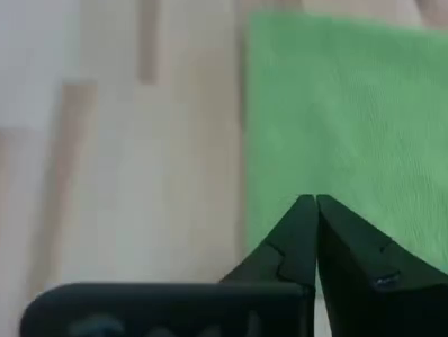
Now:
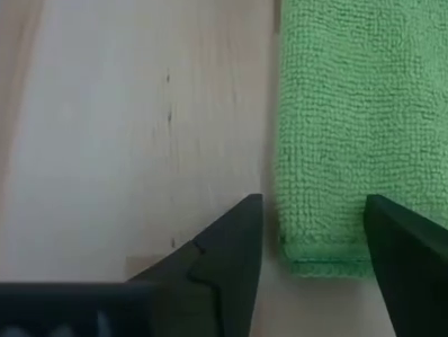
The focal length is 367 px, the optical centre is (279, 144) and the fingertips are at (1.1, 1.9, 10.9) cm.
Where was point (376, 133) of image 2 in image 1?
[315, 189]
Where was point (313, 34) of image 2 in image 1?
[268, 126]
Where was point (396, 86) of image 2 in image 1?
[327, 156]
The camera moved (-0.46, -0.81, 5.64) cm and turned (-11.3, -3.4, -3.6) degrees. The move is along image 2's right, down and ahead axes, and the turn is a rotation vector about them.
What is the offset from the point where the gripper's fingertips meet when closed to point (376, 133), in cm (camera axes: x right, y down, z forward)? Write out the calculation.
Match in image 1: (315, 189)
Lens distortion: small
Corrected for the turn = (315, 189) rotated by (11.3, 3.4, 3.6) degrees = (336, 119)
Parallax in x = 336 − 376 = -40 px
Pixels from centre = 336 − 279 = 57 px
Depth = (focal length × move right − pixels from centre × move ahead) ÷ parallax = (367 × (-0.46) − 57 × 5.64) ÷ (-40) = (-168.82 − 321.48) ÷ (-40) = -490.3 ÷ (-40) = 12.3 cm
Right of the camera = (x − centre x) × depth ÷ focal length = (376 − 279) × 12.3 ÷ 367 = 3.3 cm
Down from the camera = (y − centre y) × depth ÷ focal length = (133 − 144) × 12.3 ÷ 367 = -0.4 cm
Offset = (right, down, depth) − fingertips = (3.3, -0.4, 12.3) − (1.1, 1.9, 10.9) = (2.2, -2.3, 1.4) cm
Would closing now pinch that exact spot? no
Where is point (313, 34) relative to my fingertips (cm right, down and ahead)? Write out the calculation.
Match in image 1: (268, 126)
Lens distortion: small
Corrected for the turn = (268, 126) rotated by (11.3, 3.4, 3.6) degrees = (293, 52)
Parallax in x = 293 − 313 = -20 px
Pixels from centre = 293 − 279 = 14 px
Depth = (focal length × move right − pixels from centre × move ahead) ÷ parallax = (367 × (-0.46) − 14 × 5.64) ÷ (-20) = (-168.82 − 78.96) ÷ (-20) = -247.78 ÷ (-20) = 12.4 cm
Right of the camera = (x − centre x) × depth ÷ focal length = (313 − 279) × 12.4 ÷ 367 = 1.1 cm
Down from the camera = (y − centre y) × depth ÷ focal length = (34 − 144) × 12.4 ÷ 367 = -3.7 cm
Offset = (right, down, depth) − fingertips = (1.1, -3.7, 12.4) − (1.1, 1.9, 10.9) = (0.0, -5.6, 1.5) cm
Would closing now pinch that exact spot? no
